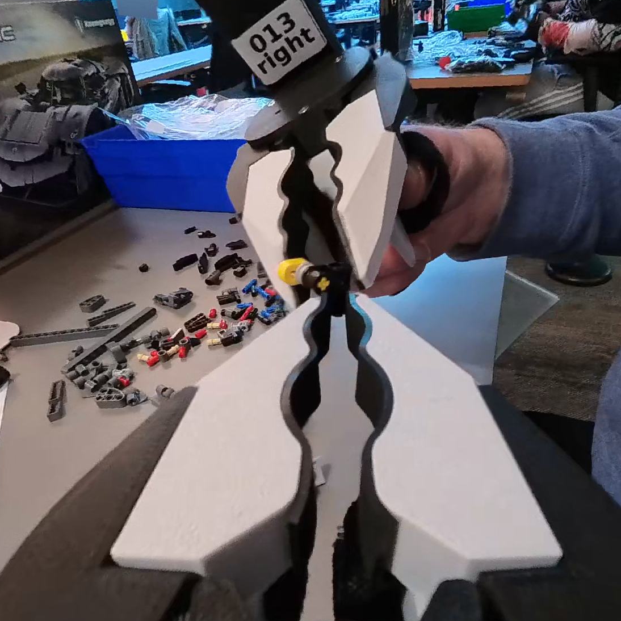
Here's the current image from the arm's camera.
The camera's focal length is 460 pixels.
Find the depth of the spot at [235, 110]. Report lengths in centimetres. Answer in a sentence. Looking through the camera, the spot at [235, 110] is about 70.5 cm away.
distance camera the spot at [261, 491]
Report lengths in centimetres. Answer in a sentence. From the lens, the spot at [261, 491] is about 7.1 cm away.
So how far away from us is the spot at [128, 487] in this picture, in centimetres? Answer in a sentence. The z-distance from the camera to the spot at [128, 487] is 7.3 cm.
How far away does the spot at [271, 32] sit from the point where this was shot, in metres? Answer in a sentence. The spot at [271, 32] lies at roughly 0.235 m from the camera.
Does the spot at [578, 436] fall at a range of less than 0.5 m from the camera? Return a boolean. True
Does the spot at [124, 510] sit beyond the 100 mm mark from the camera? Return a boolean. False
